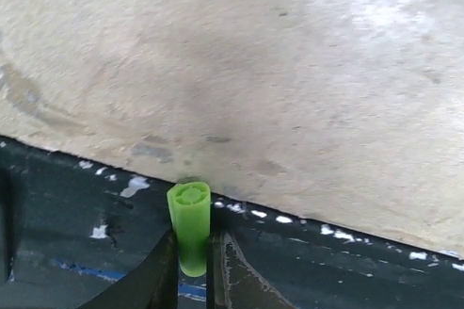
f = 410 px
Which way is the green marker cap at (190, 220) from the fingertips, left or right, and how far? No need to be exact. left by 2 millimetres
